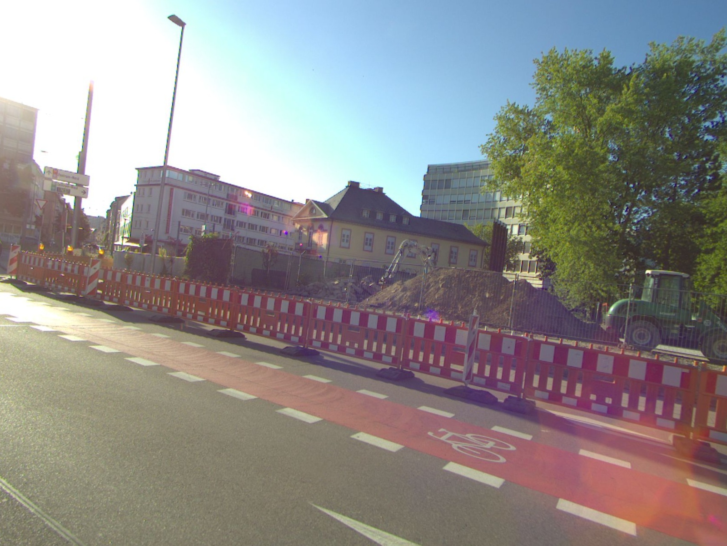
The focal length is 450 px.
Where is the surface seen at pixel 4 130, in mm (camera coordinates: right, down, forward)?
(-51324, -19206, 62632)

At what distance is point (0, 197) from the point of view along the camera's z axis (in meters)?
56.7

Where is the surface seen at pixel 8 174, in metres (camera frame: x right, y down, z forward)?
(-51.49, -13.46, 63.36)

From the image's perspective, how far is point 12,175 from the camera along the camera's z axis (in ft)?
192

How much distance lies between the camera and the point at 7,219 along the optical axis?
209 feet

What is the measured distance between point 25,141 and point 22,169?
6700 mm

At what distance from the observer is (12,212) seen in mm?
58304

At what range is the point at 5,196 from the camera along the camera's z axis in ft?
190

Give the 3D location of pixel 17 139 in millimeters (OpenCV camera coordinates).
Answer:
(-50536, -18404, 63893)

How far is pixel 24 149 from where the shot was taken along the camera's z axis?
64.7 m

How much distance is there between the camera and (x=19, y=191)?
2297 inches

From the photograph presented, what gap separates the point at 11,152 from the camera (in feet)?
207

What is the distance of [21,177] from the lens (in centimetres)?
5948
